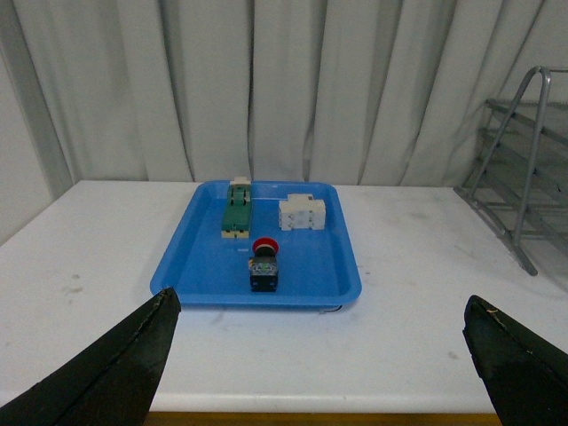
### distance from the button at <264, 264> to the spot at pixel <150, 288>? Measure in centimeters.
14.3

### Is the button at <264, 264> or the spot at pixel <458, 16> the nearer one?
button at <264, 264>

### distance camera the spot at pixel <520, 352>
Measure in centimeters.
7.8

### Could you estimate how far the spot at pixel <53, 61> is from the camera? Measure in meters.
0.611

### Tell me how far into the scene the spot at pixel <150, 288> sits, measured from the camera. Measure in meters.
0.430

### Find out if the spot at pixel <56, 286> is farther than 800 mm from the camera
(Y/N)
N.

